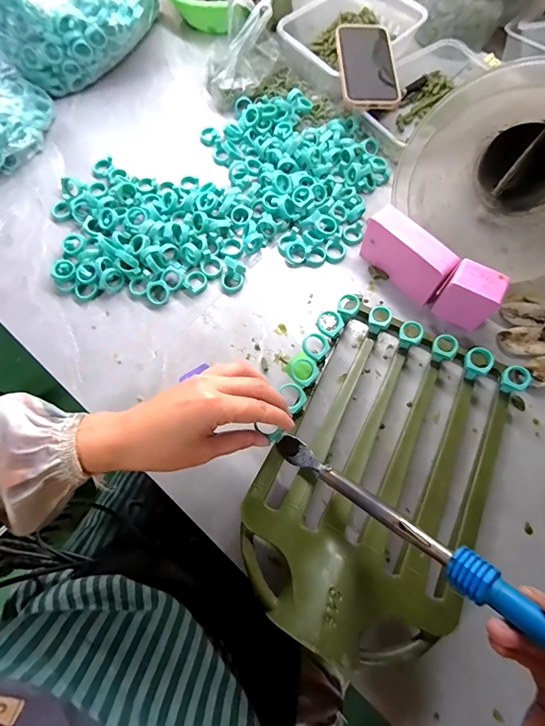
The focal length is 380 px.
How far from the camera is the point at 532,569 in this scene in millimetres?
365

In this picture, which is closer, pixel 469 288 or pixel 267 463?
pixel 267 463

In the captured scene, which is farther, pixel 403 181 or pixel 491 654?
pixel 403 181

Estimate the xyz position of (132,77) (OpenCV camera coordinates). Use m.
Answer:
(-0.232, -0.474, 0.629)

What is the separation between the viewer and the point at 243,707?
1.043ft

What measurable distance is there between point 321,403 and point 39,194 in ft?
1.619

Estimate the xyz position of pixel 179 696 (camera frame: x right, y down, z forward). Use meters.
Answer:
(-0.075, 0.269, 0.306)

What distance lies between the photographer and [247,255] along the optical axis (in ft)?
1.646

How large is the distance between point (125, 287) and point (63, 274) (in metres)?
0.079

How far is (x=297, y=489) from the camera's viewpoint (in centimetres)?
35.4

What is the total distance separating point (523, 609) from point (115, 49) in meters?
0.808

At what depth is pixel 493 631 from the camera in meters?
0.221

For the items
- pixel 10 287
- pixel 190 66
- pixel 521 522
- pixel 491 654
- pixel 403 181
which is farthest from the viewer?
pixel 190 66

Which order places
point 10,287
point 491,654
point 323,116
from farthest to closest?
1. point 323,116
2. point 10,287
3. point 491,654

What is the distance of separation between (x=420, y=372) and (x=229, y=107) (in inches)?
19.27

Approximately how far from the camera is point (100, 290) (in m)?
0.477

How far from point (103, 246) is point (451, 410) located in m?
0.459

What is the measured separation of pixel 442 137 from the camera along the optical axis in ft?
1.294

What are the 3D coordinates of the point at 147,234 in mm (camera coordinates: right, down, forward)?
(-160, -164, 484)

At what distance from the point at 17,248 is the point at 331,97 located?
20.62 inches

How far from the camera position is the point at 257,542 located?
383 millimetres

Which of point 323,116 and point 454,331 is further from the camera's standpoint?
point 323,116

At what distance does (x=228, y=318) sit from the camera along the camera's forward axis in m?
0.466
